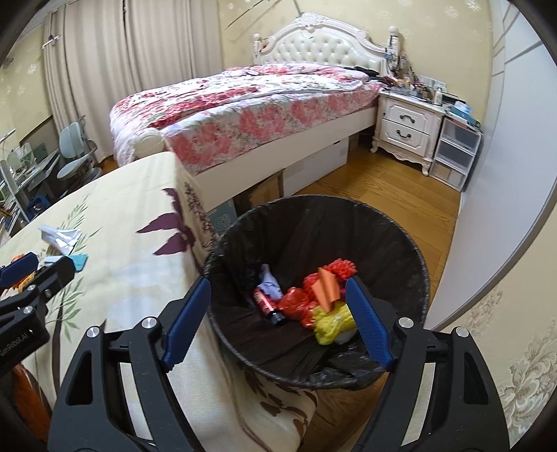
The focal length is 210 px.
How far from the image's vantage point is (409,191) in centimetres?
125.4

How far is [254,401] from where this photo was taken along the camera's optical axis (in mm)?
190

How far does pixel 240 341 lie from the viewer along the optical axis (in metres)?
0.20

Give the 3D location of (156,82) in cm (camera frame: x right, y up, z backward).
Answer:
(-158.5, 185.5, -199.8)

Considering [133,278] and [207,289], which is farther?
[133,278]

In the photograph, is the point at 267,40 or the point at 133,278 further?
the point at 267,40

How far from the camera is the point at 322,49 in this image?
163.3 centimetres

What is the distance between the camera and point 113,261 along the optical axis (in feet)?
0.55

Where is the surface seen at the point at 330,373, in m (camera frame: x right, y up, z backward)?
(0.046, -0.132, -0.153)

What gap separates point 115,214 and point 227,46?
136.78 inches

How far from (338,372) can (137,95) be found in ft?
7.44

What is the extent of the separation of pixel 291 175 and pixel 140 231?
3.334 ft

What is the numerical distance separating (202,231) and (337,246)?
238mm

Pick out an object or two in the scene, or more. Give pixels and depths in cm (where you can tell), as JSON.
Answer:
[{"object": "red mesh wad", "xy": [296, 304]}, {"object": "red bottle", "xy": [267, 306], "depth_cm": 29.9}, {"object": "yellow mesh wad", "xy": [331, 323]}, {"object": "trash bin", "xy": [315, 289], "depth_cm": 27.0}]

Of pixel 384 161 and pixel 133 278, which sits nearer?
pixel 133 278

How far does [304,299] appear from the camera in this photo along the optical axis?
0.30 metres

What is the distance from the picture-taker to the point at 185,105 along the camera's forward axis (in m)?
0.61

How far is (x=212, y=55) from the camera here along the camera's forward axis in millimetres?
2293
